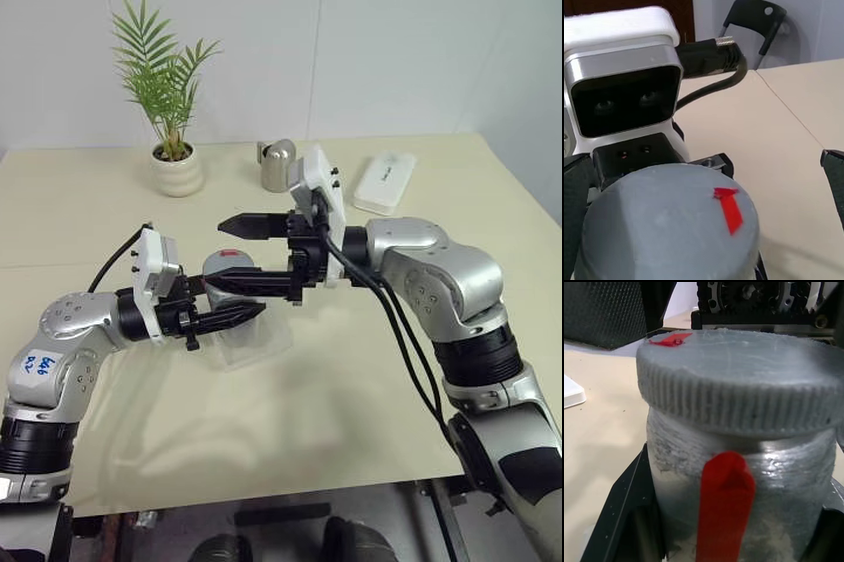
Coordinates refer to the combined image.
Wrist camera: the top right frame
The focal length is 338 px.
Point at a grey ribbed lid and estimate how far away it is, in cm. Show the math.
Location: (668, 231)
Opposite edges: (582, 242), (757, 242)
Span in pixels = 757 − 582 = 175 px
Physical span ≈ 4.2 cm
Distance from the camera = focal length × physical span ÷ span in pixels = 338 × 4.2 ÷ 175 = 8.1 cm
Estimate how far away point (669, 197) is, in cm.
8.6
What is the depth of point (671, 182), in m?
0.09
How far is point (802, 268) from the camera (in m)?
0.29
